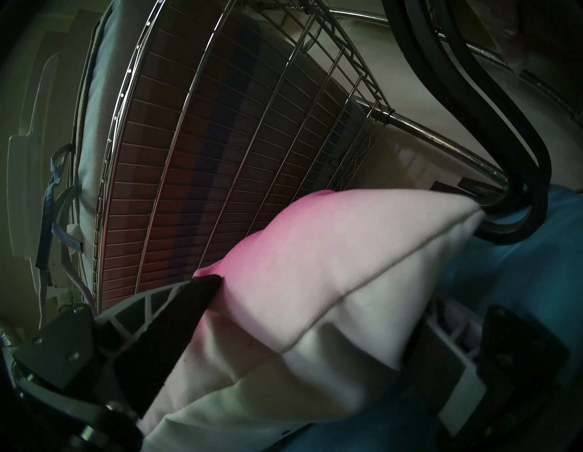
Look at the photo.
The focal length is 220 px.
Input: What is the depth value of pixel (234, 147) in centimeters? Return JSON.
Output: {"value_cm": 26.8}
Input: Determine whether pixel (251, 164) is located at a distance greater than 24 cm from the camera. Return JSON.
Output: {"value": true}
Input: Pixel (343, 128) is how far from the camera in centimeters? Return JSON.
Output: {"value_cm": 41.0}
